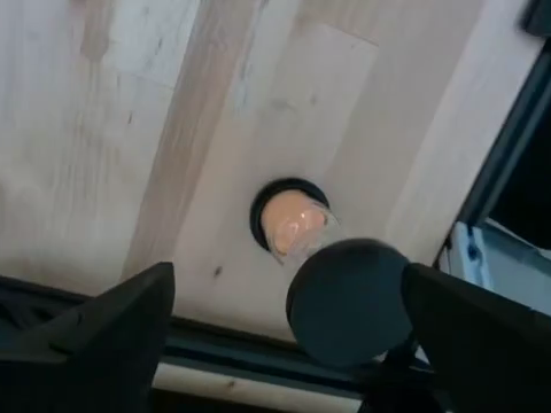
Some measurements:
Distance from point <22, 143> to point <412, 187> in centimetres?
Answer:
17.8
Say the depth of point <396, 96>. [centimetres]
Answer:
17.3
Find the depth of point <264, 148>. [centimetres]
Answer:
16.9
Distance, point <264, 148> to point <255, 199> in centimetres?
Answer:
2.4
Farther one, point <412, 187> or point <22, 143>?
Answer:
point <412, 187>
